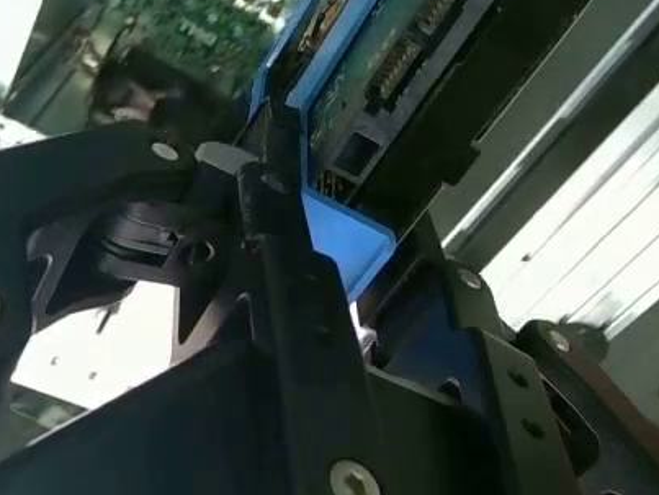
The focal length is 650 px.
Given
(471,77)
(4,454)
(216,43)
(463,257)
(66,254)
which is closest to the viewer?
(4,454)

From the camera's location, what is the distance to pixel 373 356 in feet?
0.43

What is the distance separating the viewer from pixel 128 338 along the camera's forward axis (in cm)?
62.4

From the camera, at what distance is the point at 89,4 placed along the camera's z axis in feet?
1.35

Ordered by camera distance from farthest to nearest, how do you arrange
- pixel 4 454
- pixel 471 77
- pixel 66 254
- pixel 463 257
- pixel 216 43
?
pixel 216 43, pixel 463 257, pixel 471 77, pixel 66 254, pixel 4 454

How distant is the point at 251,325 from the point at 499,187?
265 mm

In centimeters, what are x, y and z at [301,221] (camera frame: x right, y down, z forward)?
(-0.5, -0.4, 10.9)

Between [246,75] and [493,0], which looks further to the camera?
[246,75]

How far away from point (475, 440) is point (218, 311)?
1.67 inches

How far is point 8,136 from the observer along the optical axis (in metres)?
0.30

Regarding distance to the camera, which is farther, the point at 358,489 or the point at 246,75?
the point at 246,75

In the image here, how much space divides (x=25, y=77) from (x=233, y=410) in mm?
308

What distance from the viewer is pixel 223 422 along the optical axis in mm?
76

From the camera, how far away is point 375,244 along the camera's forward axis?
13.0 centimetres

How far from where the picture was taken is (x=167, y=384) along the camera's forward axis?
7.7 centimetres

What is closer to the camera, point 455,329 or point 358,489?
point 358,489

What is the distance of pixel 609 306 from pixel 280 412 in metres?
0.61

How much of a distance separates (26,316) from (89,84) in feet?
1.12

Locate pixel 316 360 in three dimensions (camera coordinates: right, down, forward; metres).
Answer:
(-0.002, 0.014, 0.081)

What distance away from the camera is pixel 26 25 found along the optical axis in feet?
0.93

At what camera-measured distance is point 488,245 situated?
34.9 centimetres

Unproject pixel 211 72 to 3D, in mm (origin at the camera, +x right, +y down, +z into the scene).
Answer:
(-83, -124, 448)
